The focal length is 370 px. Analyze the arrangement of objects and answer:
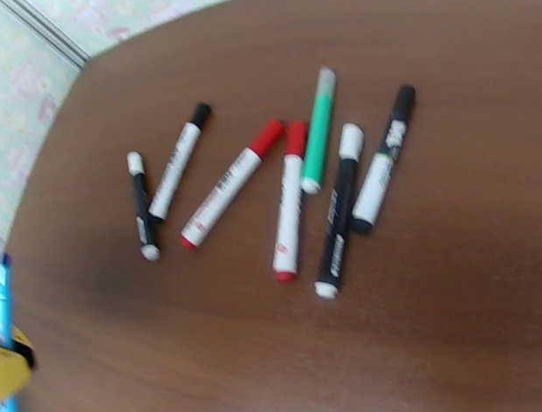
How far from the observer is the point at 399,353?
23.0 centimetres

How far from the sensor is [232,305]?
300 mm

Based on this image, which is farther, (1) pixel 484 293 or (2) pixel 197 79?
(2) pixel 197 79

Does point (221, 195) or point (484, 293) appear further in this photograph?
point (221, 195)

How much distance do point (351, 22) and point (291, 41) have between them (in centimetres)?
7.6

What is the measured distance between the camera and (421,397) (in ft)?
0.687

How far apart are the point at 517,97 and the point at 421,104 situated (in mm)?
95

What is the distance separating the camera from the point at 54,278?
0.430 m

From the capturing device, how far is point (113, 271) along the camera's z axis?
37.9 centimetres

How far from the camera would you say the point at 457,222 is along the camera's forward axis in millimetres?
250

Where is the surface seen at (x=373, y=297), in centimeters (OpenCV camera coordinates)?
(7.4, 6.5, 25.4)

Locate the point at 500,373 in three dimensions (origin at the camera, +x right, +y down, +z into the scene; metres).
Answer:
(0.155, 0.108, 0.192)

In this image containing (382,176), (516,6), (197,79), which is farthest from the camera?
(197,79)

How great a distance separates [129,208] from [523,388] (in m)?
0.422

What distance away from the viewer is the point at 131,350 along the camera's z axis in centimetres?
32.5

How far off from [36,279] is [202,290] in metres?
0.321

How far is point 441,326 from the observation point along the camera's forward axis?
22.5 cm

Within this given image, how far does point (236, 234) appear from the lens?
0.327 metres

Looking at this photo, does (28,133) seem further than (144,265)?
Yes

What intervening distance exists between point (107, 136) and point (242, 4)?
0.284 metres

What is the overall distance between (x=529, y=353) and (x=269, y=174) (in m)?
0.265

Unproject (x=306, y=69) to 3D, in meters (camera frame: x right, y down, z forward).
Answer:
(0.037, -0.149, 0.379)

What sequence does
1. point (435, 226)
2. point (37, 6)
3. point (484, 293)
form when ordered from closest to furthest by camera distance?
point (484, 293) < point (435, 226) < point (37, 6)
